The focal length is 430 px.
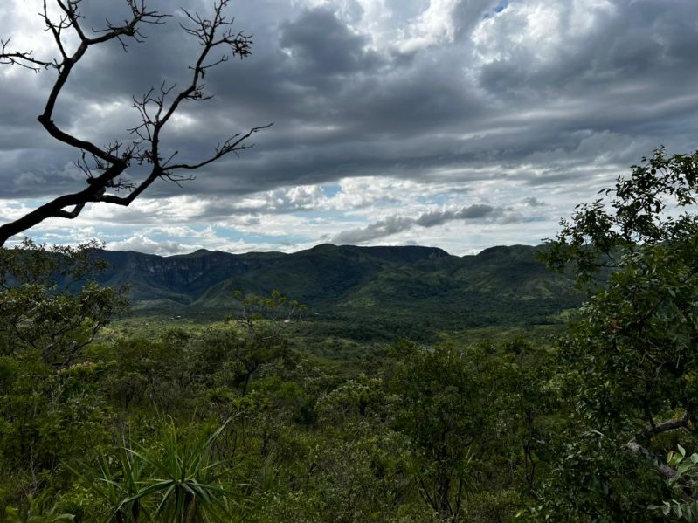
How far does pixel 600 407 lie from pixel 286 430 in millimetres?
29460

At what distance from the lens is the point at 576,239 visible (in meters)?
9.22

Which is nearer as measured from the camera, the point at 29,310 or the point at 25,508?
the point at 25,508

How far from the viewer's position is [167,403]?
39.7 meters

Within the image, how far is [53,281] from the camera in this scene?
36177mm

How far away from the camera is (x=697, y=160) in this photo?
8276mm

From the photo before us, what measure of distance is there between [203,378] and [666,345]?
4180 centimetres

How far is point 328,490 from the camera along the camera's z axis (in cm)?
1631

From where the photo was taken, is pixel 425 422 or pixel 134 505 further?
pixel 425 422

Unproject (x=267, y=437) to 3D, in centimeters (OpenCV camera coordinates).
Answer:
(-511, 1110, 2722)

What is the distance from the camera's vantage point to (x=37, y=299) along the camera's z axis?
87.4 ft

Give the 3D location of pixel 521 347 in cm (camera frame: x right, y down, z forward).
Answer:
(1222, 606, 3061)

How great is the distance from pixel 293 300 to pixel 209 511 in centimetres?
1708

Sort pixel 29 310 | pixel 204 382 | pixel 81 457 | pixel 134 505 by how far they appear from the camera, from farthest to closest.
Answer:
pixel 204 382, pixel 29 310, pixel 81 457, pixel 134 505

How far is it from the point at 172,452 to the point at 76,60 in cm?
568

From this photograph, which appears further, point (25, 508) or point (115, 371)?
point (115, 371)

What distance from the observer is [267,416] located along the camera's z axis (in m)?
31.0

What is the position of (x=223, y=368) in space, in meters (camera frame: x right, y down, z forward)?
(-11.30, 9.58, 38.91)

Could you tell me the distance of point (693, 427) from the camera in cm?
620

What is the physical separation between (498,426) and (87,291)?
2661 cm

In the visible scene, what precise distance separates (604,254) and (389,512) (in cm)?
1326

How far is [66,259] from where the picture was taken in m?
38.4

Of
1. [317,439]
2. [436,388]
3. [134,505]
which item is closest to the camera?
[134,505]
